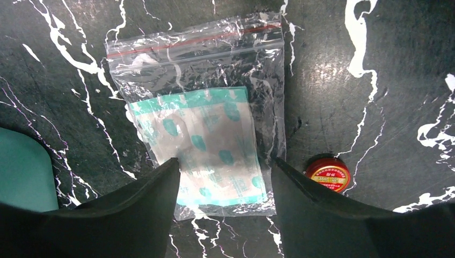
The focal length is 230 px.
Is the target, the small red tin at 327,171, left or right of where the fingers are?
right
